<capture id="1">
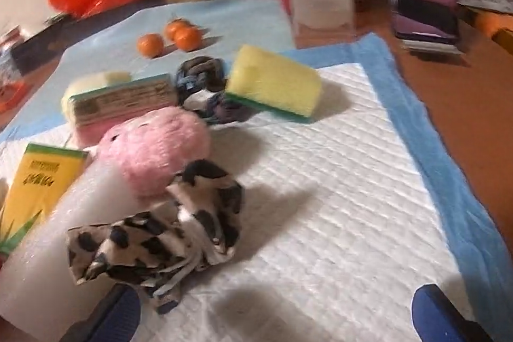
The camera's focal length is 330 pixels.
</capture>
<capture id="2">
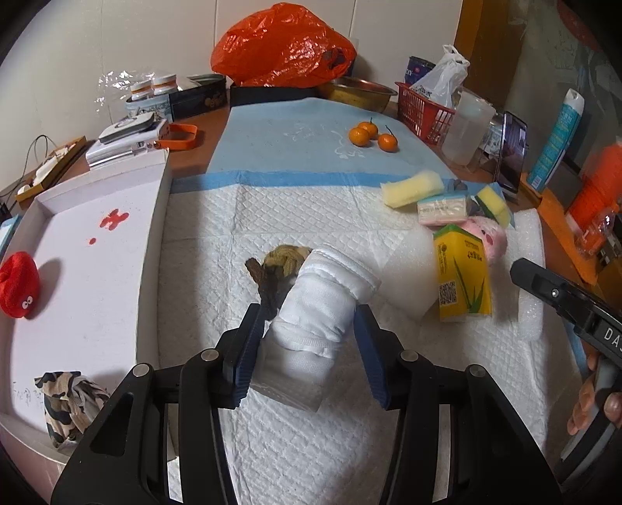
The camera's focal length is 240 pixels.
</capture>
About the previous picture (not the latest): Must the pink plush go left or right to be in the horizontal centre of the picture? right
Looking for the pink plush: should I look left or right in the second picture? right
